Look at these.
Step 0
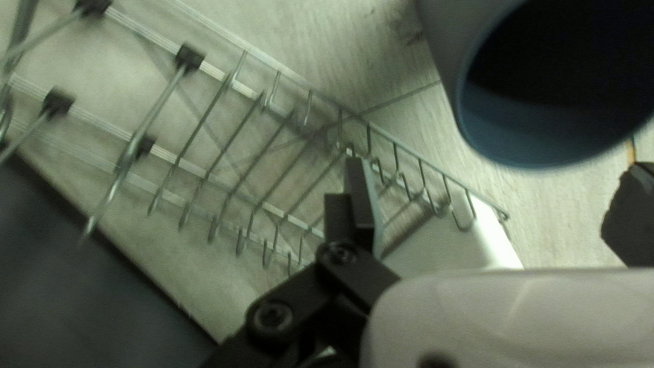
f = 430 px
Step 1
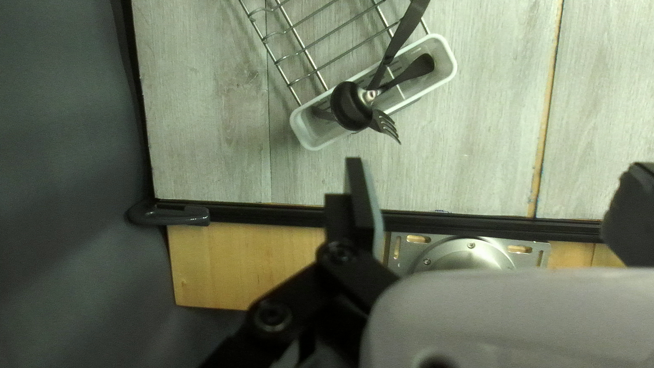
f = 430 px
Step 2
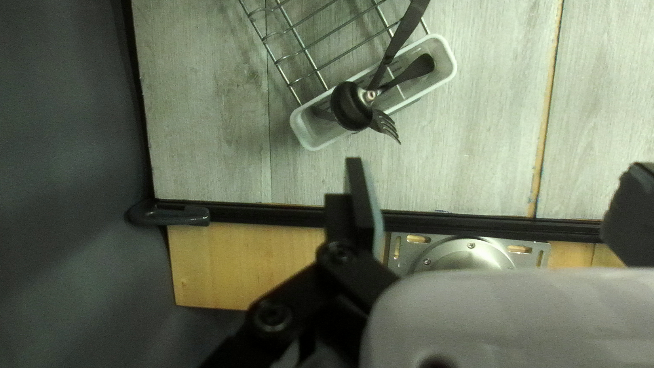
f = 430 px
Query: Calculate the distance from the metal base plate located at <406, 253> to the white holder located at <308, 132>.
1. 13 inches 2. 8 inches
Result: 2
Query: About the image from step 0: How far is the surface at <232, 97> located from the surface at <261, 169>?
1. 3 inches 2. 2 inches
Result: 1
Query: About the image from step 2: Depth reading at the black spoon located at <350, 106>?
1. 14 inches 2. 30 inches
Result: 1
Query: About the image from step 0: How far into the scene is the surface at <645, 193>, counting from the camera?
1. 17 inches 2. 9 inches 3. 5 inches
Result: 3
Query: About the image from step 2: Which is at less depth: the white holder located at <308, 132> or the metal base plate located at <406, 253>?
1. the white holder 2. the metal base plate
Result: 1
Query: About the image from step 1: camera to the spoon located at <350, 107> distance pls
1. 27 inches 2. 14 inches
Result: 2
